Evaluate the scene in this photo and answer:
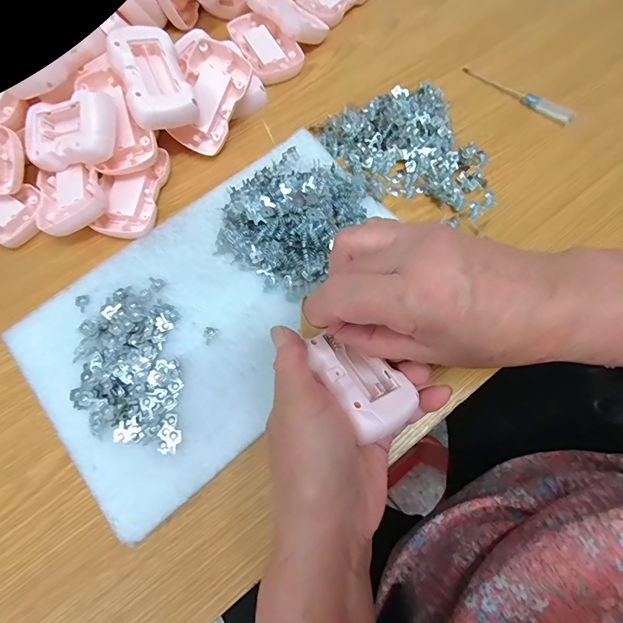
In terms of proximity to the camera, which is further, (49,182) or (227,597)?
(49,182)

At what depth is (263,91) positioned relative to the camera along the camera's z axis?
37.1cm

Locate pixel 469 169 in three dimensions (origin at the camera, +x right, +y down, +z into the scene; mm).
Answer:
(147, -132, 351)

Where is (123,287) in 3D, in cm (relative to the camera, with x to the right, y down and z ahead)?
(-15.0, -1.9, 30.0)

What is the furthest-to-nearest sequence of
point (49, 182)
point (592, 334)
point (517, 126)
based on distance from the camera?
point (517, 126)
point (49, 182)
point (592, 334)

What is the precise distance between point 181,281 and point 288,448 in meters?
0.17

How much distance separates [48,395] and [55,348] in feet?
0.11

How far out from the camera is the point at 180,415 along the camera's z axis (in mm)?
268

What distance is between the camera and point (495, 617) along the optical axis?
233mm

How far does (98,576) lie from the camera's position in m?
0.24

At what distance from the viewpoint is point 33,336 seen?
0.943 feet

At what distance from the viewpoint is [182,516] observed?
0.25m

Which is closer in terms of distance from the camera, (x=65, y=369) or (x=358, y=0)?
(x=65, y=369)

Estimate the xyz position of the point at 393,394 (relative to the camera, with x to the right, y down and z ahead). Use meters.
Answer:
(0.050, 0.051, 0.230)

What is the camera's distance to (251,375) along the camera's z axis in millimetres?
278

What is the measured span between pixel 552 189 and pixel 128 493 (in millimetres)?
432

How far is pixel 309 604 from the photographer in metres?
0.18

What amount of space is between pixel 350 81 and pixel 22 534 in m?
0.48

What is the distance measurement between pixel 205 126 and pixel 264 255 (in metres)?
0.14

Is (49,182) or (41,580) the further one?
(49,182)

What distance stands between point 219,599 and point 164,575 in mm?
39

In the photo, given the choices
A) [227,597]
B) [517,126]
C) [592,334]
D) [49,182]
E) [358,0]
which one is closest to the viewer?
[592,334]

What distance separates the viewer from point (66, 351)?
282 millimetres
